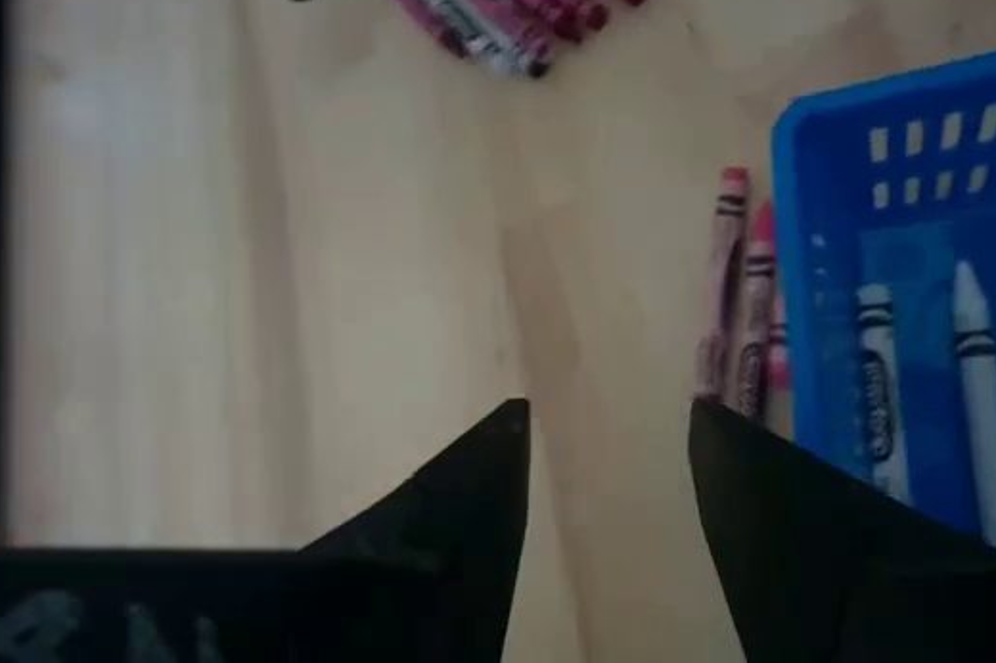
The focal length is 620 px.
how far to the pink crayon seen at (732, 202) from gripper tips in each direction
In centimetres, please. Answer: 4.2 to the right, 2.6 up and 9.4 forward
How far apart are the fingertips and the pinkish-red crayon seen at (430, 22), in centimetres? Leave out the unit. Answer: 21.7
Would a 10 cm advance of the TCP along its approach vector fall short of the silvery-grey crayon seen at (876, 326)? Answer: nope
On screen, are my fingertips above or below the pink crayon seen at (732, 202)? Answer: below
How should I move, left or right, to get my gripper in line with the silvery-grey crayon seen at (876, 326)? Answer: right
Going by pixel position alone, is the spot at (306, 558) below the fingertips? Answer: yep
